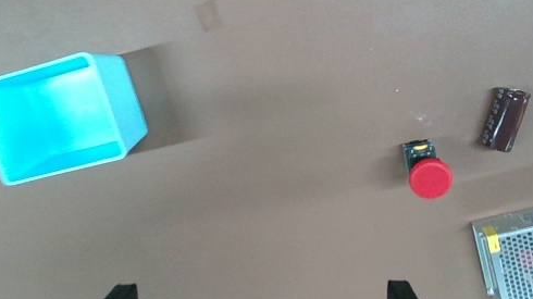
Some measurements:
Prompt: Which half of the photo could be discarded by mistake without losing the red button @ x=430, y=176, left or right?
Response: left

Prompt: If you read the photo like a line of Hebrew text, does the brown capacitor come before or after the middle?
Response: before

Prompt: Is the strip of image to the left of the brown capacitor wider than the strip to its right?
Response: yes

